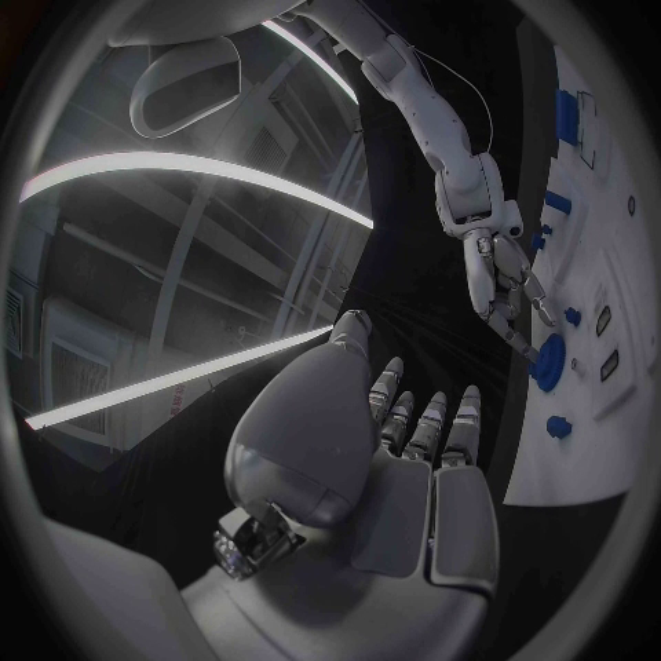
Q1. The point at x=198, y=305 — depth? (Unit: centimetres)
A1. ~193.7 cm

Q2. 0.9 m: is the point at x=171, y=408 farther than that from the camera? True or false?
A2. true

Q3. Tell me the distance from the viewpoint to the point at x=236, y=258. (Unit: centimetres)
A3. ~212.8 cm

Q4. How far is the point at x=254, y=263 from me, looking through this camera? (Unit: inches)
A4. ~92.0 in

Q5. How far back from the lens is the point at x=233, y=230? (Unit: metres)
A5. ~2.013 m

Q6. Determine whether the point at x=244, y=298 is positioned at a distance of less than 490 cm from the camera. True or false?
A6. true

